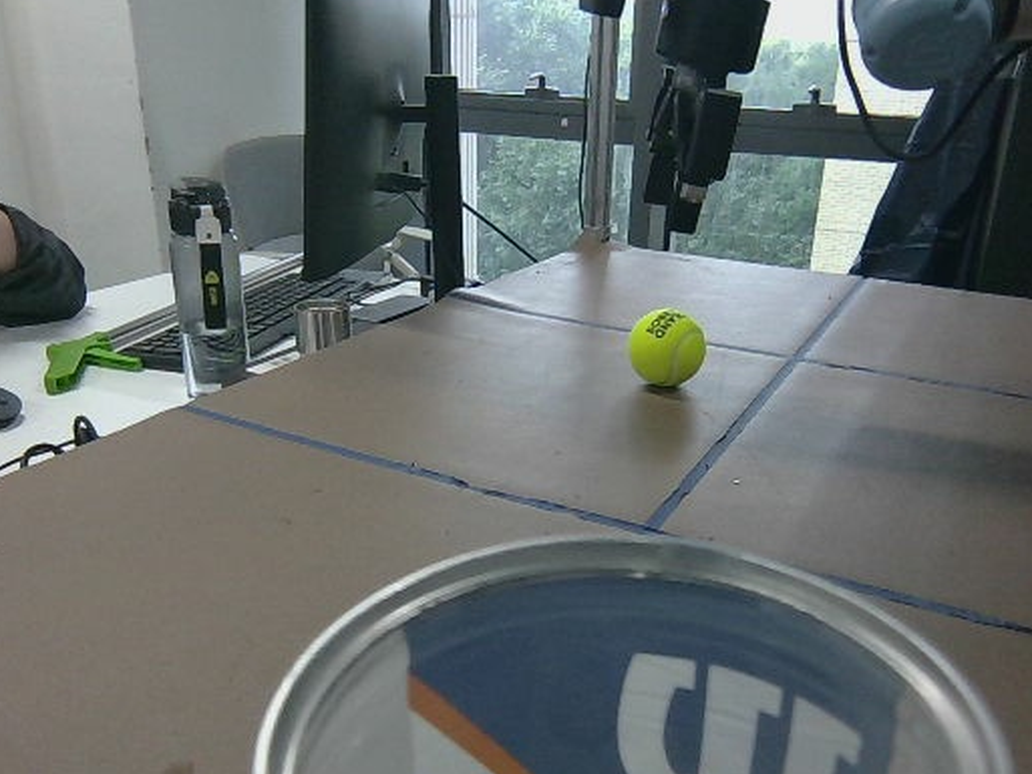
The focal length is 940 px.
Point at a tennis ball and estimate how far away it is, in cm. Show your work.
Pixel: (666, 342)
Endpoints: (634, 368), (699, 325)
Apparent size = sqrt((699 - 634)^2 + (368 - 325)^2) = 78 px
True size: about 6.6 cm
Depth = focal length * true size / apparent size = 940 * 6.6 / 78 = 79.5 cm
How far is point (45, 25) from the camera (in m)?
2.156
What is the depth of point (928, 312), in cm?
108.2
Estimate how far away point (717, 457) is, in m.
0.684
